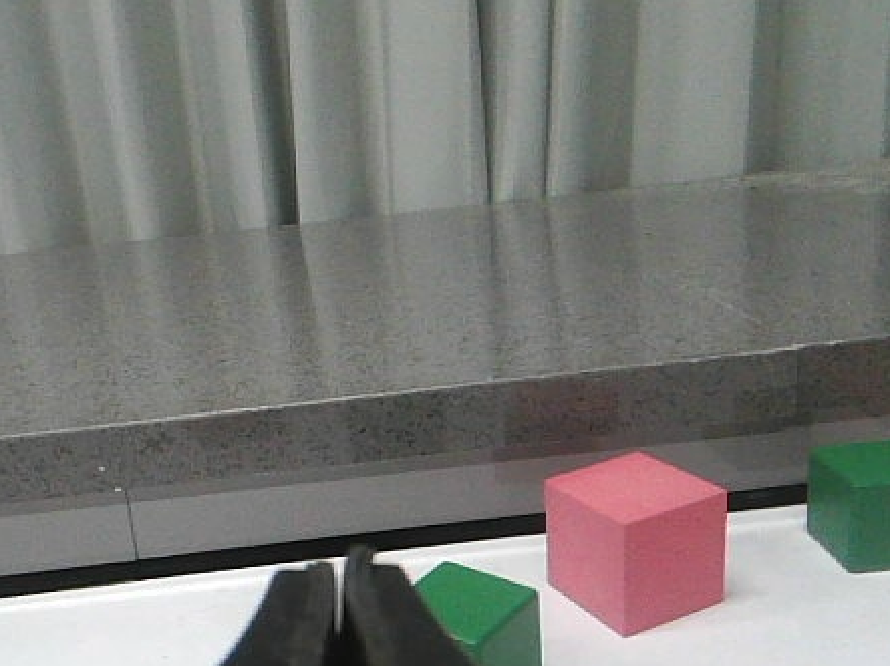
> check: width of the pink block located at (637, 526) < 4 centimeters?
No.
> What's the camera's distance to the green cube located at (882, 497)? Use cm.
That's 48 centimeters.
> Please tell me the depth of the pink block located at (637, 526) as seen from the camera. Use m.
The pink block located at (637, 526) sits about 0.45 meters away.
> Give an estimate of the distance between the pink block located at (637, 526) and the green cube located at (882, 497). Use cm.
It comes to 13 centimeters.
